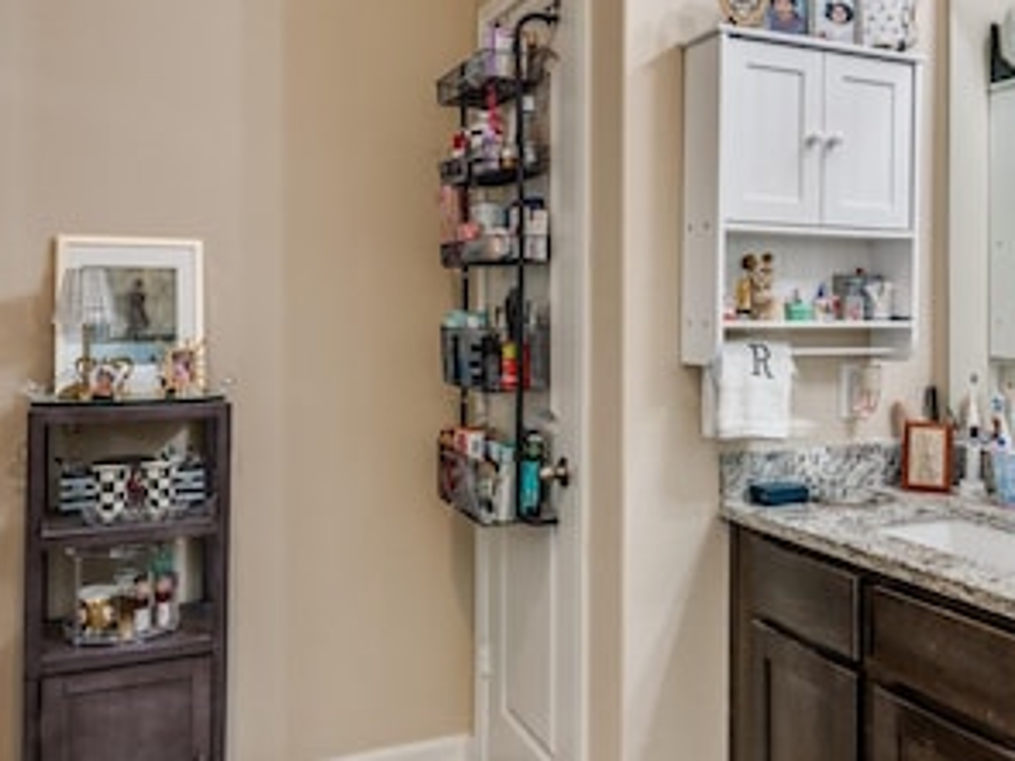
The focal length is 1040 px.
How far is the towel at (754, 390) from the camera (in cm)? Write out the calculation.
Edge pixels: (748, 340), (748, 440)
Physical size ~ 22.1 cm
Size in the image = 440 - 340 = 100 px
Distance from the camera = focal length * physical size / size in the image = 1040 * 22.1 / 100 = 229.8 cm
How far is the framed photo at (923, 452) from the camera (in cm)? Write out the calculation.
Edge pixels: (925, 420), (925, 492)
Physical size ~ 17.5 cm
Size in the image = 492 - 420 = 72 px
Distance from the camera = focal length * physical size / size in the image = 1040 * 17.5 / 72 = 252.8 cm
